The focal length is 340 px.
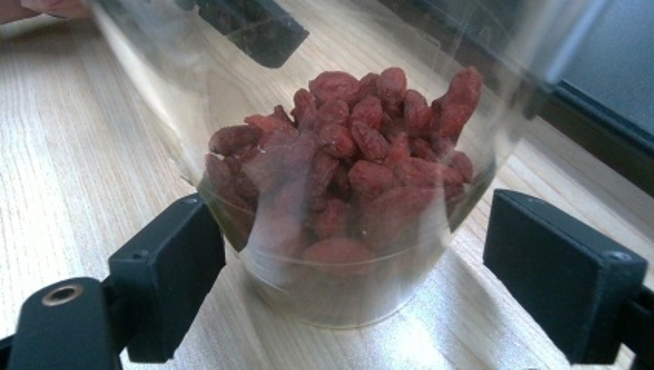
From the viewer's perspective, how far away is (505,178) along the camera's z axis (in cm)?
12.3

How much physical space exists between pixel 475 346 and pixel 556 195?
0.07 metres

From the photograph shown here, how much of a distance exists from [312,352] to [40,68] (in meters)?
0.21

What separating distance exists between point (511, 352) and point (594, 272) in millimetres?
49

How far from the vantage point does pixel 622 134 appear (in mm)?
115

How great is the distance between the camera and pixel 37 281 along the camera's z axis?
112 mm

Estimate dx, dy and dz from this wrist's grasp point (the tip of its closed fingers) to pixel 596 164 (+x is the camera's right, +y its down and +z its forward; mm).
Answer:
(99, -17, 20)

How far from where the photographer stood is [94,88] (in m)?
0.17

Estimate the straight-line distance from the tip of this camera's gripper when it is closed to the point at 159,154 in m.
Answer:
0.09

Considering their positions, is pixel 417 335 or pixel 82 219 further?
pixel 82 219

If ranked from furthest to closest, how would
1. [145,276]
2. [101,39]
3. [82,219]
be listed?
[101,39] > [82,219] > [145,276]

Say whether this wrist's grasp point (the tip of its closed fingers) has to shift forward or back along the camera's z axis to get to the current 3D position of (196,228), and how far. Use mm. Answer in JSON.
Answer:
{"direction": "back", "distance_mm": 34}

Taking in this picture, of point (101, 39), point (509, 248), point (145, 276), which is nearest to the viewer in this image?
point (145, 276)

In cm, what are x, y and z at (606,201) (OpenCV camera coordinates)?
(10.4, 0.6, 12.3)

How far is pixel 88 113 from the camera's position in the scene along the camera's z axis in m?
0.16

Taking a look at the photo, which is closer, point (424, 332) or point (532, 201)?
point (532, 201)

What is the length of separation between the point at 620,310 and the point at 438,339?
0.05m

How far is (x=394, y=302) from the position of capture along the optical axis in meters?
0.09

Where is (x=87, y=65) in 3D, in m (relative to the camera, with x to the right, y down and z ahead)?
(-0.131, -0.066, 0.182)

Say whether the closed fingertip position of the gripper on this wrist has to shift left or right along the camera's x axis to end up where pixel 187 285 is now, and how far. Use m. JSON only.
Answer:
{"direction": "left", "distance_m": 0.040}

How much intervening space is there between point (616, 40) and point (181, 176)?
0.670 feet

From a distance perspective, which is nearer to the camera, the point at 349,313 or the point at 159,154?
the point at 349,313

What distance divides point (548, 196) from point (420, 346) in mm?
76

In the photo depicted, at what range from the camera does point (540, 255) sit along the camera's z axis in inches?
2.82

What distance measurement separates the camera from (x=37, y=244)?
12.0cm

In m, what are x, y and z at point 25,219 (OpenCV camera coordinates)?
(-0.114, 0.013, 0.126)

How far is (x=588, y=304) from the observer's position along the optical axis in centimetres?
6.1
